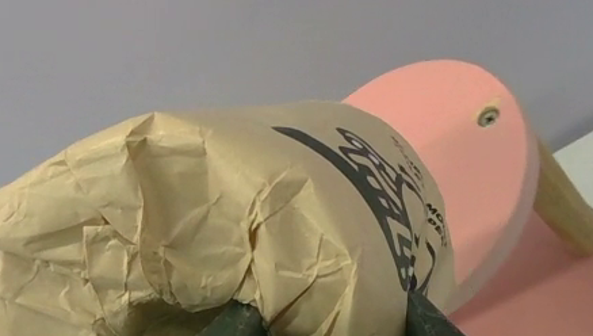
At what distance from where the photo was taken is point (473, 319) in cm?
44.7

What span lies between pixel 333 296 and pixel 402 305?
2.0cm

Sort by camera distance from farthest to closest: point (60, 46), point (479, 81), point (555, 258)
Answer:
1. point (60, 46)
2. point (555, 258)
3. point (479, 81)

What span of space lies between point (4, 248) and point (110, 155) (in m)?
0.033

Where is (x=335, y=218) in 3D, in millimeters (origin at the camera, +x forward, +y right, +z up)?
(113, 8, -10)

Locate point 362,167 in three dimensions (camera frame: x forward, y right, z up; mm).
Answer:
(141, 16, 0)

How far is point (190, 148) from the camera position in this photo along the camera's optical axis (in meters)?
0.120

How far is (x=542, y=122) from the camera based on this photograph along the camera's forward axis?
0.681 meters

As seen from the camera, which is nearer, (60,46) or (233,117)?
(233,117)

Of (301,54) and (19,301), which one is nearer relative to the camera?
(19,301)

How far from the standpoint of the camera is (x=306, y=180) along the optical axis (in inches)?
4.56

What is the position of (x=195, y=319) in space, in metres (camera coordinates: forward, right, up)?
(0.129, -0.022, -0.033)

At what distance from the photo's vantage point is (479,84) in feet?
1.125

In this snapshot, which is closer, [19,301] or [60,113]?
[19,301]

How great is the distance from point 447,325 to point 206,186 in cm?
5.4

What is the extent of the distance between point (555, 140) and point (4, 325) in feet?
2.263

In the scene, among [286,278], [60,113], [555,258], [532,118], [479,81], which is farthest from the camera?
[532,118]

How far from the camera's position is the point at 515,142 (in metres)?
0.305

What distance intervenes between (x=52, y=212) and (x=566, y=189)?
1.086 ft

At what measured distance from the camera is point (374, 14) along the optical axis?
0.561m

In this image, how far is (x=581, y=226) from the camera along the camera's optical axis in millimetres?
390

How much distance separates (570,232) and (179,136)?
1.149 feet

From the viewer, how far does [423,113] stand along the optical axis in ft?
1.192
